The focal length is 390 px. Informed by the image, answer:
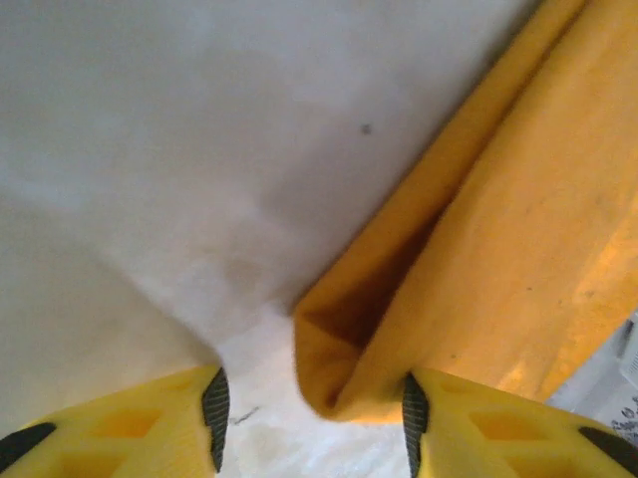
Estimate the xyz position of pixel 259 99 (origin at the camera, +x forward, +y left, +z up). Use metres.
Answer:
(0.063, 0.009, 0.023)

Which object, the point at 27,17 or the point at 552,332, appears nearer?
the point at 27,17

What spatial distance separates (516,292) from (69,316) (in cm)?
13.7

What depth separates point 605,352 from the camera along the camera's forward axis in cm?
43.7

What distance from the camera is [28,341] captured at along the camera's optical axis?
0.062 metres

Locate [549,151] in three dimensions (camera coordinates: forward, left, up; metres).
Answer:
(0.107, -0.065, 0.025)

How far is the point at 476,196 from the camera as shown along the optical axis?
0.093m

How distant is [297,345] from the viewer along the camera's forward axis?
3.70 inches

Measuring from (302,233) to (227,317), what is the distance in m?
0.024

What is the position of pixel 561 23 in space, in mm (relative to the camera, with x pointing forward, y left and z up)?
(87, -56, 49)

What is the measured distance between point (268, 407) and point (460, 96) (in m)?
0.095

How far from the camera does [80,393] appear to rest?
72 millimetres

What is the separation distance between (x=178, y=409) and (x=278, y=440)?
6.4 cm

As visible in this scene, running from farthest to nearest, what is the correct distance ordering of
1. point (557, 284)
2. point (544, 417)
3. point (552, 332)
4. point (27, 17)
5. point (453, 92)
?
point (552, 332), point (557, 284), point (453, 92), point (544, 417), point (27, 17)

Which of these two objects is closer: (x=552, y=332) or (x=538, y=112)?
(x=538, y=112)

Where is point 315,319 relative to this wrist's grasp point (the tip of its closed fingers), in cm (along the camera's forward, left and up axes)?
(0.1, 0.0, 1.6)

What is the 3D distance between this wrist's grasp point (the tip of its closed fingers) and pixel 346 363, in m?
0.010

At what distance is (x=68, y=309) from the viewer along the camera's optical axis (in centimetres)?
6.3

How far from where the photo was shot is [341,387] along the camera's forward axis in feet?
0.316

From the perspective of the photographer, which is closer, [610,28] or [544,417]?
[544,417]

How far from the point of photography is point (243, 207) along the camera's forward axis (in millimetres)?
72

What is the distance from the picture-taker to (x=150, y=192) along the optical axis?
0.200ft

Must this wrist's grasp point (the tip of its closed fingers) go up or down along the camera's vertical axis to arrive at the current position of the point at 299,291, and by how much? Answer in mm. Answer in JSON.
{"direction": "up", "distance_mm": 23}

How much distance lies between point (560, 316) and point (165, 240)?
0.623 ft

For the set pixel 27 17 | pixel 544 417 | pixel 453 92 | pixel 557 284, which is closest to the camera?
pixel 27 17

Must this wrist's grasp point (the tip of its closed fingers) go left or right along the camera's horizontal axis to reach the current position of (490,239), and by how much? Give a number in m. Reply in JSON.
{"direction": "right", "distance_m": 0.049}

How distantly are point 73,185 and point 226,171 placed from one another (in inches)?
0.90
